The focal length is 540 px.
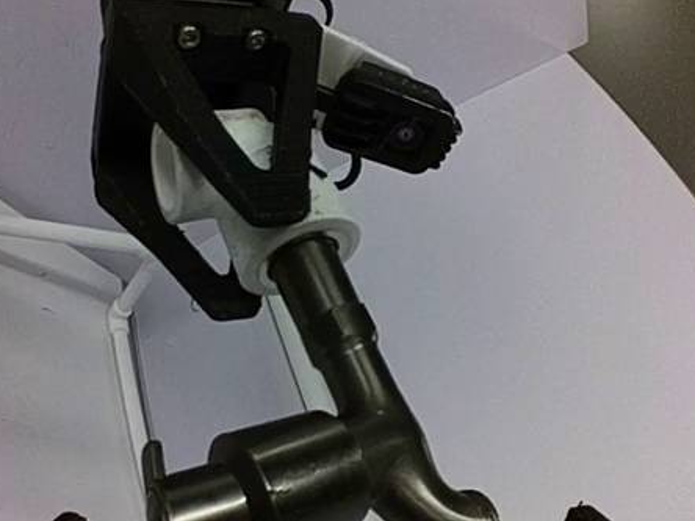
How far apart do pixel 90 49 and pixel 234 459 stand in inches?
26.04

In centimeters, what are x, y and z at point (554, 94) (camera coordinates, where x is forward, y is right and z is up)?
(86.7, 36.3, 29.0)

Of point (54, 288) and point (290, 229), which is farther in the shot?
point (54, 288)

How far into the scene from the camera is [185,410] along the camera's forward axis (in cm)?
82.9

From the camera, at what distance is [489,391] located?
2.256 feet

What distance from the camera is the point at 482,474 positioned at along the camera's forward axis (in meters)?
0.641

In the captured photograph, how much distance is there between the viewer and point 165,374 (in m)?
0.873

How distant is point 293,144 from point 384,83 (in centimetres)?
8.2

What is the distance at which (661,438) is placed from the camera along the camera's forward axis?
0.579m

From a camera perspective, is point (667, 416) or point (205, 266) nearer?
point (205, 266)

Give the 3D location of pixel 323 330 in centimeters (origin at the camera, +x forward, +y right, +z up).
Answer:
(13.9, -0.6, -1.8)

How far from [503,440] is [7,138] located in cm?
79.5

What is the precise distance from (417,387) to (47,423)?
0.495 meters

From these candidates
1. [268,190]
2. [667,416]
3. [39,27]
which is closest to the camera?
[268,190]

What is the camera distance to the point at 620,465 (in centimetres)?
58.5

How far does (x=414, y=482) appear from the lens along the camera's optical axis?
0.383 feet

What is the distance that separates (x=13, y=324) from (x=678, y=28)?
1235mm

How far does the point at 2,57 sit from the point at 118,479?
0.587 m

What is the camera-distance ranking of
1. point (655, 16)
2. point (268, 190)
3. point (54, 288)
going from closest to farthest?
point (268, 190) → point (54, 288) → point (655, 16)

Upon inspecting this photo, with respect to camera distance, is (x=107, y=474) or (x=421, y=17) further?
(x=421, y=17)

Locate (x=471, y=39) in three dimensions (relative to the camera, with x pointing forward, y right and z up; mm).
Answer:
(809, 203, 357)

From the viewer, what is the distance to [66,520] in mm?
84

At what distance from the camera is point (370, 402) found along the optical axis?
0.128 meters
